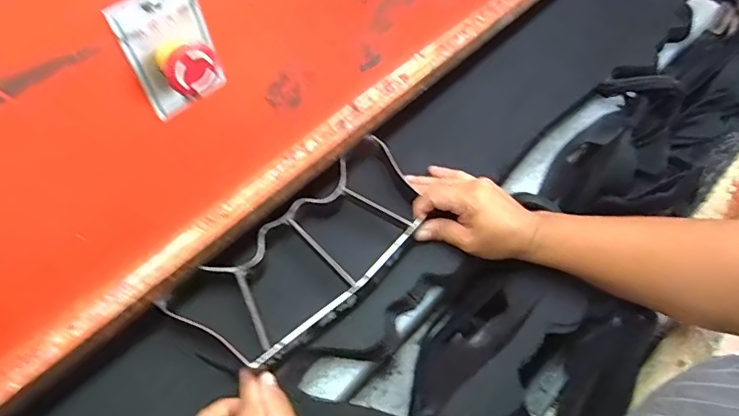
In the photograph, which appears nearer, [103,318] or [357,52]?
[103,318]

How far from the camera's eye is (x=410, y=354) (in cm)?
51.7

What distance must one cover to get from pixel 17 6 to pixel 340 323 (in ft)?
1.121

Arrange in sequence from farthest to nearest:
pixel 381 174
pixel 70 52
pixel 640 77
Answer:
pixel 640 77 > pixel 381 174 > pixel 70 52

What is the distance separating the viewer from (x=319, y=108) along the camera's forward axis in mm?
513

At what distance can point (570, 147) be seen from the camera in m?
0.637

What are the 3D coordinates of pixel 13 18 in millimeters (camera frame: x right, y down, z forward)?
(-193, -103, 272)

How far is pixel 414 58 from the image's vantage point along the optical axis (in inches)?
23.59

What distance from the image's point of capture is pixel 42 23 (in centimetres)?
28.5

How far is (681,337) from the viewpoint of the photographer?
47.2cm

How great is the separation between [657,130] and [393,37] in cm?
32.6

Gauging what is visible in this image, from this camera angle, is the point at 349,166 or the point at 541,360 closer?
the point at 541,360

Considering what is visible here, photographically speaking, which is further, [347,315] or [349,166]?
[349,166]

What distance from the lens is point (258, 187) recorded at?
49.9 cm

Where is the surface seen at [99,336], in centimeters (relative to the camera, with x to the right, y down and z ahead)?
(-23.3, 11.1, 43.2)

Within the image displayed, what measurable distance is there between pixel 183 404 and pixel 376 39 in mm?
398

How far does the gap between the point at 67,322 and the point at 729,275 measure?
54.0 cm

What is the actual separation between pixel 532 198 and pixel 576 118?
185 millimetres

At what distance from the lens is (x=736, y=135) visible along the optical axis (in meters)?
0.655

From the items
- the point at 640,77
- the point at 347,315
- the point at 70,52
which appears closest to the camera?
the point at 70,52

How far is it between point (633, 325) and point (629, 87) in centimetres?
32.6

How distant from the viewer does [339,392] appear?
1.520ft

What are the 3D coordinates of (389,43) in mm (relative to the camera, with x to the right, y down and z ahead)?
(21, -179, 544)
